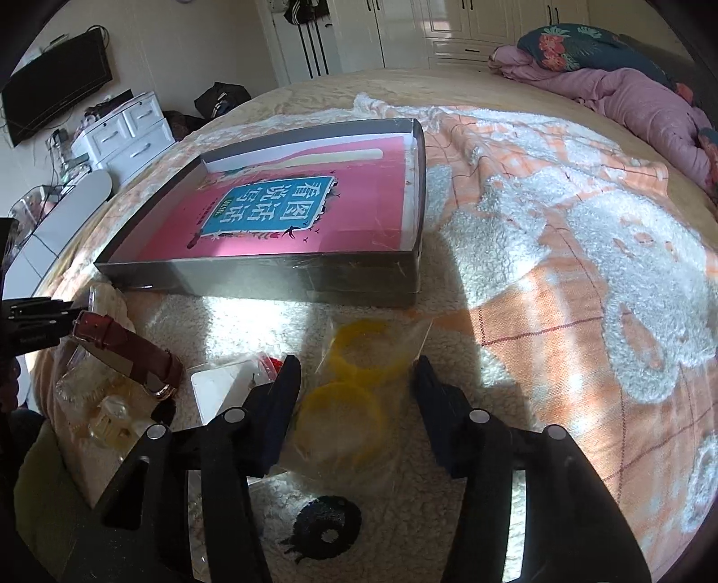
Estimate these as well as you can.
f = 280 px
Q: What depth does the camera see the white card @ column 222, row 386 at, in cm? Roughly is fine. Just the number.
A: 12
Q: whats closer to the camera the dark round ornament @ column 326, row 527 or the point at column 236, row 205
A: dark round ornament @ column 326, row 527
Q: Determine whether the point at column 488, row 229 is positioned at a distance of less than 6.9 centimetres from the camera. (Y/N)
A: N.
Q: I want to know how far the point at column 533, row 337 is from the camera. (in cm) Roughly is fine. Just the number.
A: 11
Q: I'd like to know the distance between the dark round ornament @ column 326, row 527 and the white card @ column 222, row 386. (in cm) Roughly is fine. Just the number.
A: 8
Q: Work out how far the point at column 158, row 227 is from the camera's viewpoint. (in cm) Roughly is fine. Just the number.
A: 26
